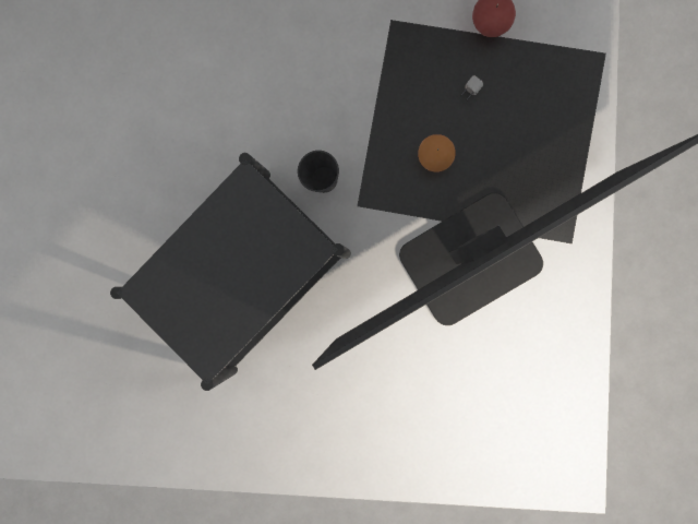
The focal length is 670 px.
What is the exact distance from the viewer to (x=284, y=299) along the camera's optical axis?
1064 millimetres

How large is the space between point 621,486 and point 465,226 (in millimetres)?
1037

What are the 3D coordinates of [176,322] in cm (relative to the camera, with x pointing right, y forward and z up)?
(-27.7, 107.5, -9.7)

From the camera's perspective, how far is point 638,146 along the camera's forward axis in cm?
182.1

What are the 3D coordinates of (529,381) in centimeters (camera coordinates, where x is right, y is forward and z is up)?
(32.3, 120.4, -21.4)

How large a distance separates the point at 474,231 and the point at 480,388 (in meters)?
0.281

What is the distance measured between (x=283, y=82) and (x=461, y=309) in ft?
1.740

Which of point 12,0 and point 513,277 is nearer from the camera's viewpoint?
point 513,277

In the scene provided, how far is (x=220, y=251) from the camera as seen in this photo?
1.073 metres

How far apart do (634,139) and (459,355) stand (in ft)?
3.200

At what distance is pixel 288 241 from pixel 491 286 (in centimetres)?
38.3

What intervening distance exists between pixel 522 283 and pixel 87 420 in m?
0.841

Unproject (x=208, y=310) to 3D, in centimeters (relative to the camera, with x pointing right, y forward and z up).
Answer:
(-22.4, 107.2, -7.7)

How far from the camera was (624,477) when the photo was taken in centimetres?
180.5

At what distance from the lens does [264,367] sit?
48.65 inches

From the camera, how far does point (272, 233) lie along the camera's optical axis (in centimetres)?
106.8

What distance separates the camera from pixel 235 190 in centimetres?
107.3

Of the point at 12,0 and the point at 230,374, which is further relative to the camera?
the point at 12,0

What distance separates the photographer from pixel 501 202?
1203mm

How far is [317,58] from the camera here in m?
1.241
